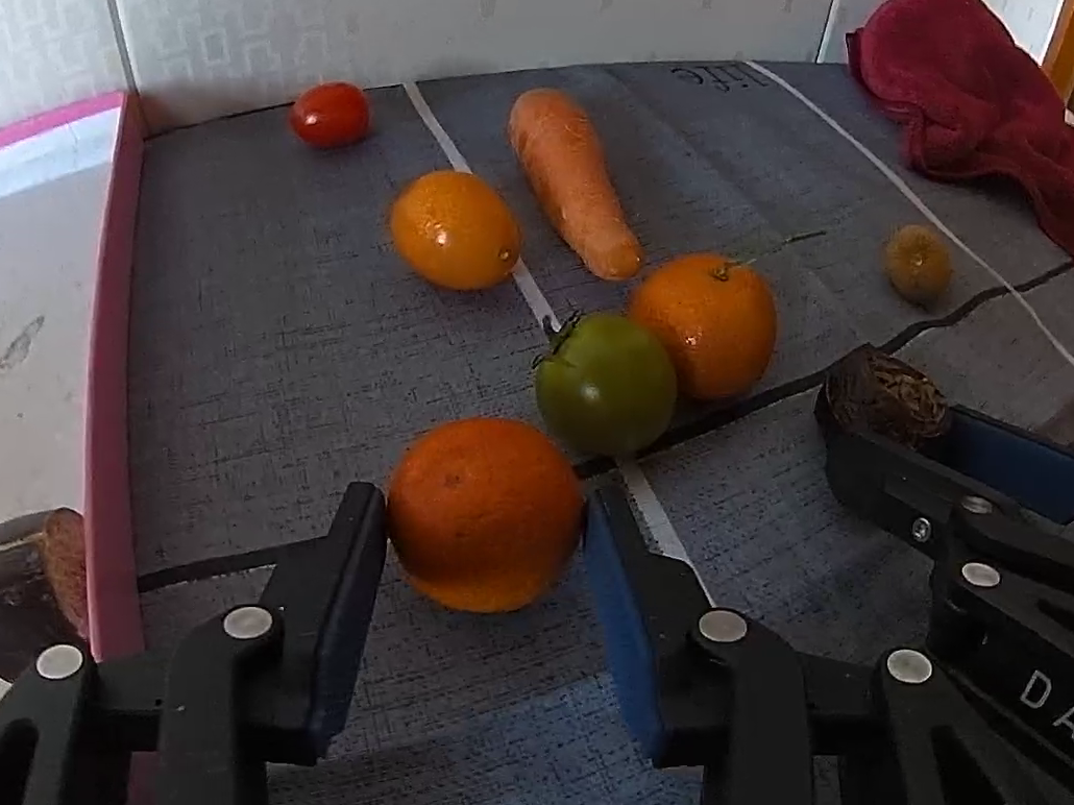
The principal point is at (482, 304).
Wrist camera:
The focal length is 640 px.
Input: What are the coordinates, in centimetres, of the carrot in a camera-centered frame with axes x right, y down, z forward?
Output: (2.8, -4.9, 19.8)
